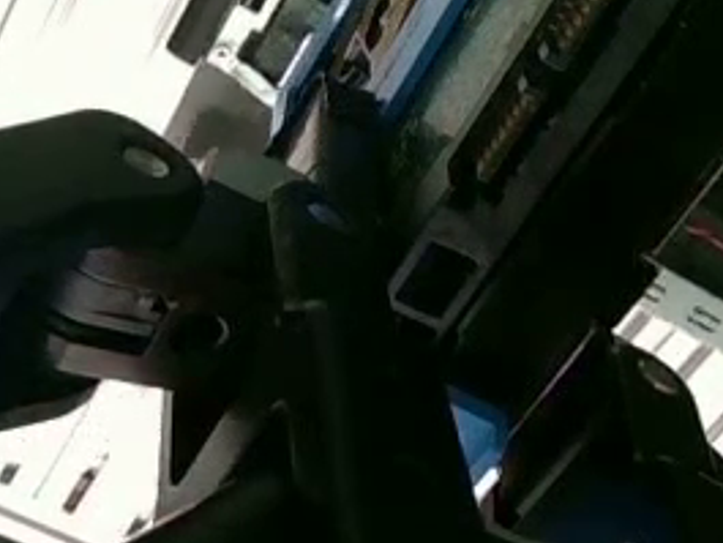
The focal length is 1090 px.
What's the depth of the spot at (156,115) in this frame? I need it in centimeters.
50.4 centimeters.
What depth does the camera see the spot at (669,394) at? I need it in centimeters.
12.5 centimeters.
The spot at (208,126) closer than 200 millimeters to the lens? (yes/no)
No.
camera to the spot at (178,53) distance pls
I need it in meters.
0.306 meters.
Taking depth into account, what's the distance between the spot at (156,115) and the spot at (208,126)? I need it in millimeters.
28 millimeters.
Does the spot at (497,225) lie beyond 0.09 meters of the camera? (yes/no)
Yes.
